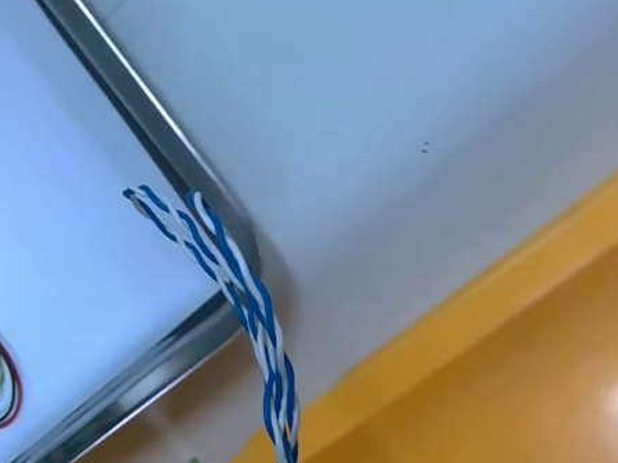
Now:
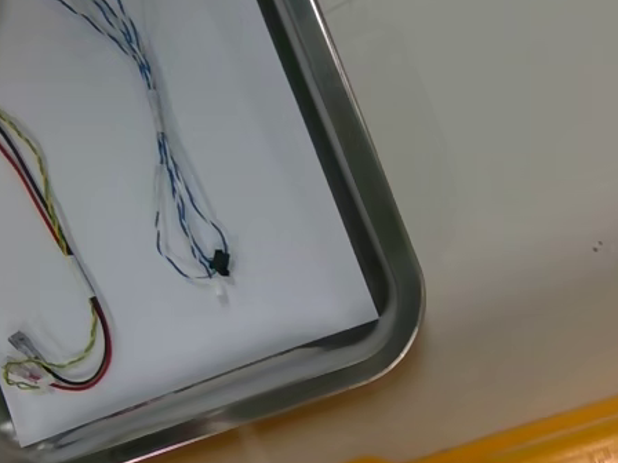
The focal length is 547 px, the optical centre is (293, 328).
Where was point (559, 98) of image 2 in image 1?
[341, 19]
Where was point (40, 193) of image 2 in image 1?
out of view
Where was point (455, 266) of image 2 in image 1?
[300, 208]
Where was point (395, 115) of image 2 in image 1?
[200, 82]
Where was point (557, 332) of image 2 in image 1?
[416, 243]
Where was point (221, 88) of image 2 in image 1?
[42, 107]
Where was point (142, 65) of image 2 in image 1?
out of view
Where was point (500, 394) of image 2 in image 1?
[382, 321]
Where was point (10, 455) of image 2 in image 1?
out of view
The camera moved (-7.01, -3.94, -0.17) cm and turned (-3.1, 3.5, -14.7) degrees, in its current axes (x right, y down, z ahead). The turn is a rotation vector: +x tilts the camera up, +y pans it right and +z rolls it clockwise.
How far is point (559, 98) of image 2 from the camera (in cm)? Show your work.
Same point in image 1: (341, 19)
Lens distortion: small
Corrected for the turn = (341, 19) rotated by (3.1, -3.5, 14.7) degrees = (391, 1)
Parallax in x = 391 - 559 = -168 px
Pixels from centre = 391 - 293 = 98 px
Depth = (focal length · move right - pixels from centre · move ahead) / parallax = (547 · (-7.01) - 98 · (-0.17)) / (-168) = (-3834.47 - (-16.66)) / (-168) = -3817.81 / (-168) = 22.7 cm
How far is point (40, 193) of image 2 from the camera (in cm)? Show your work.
Same point in image 1: out of view, so can't triangulate
Depth by eye ≈ 27.5 cm
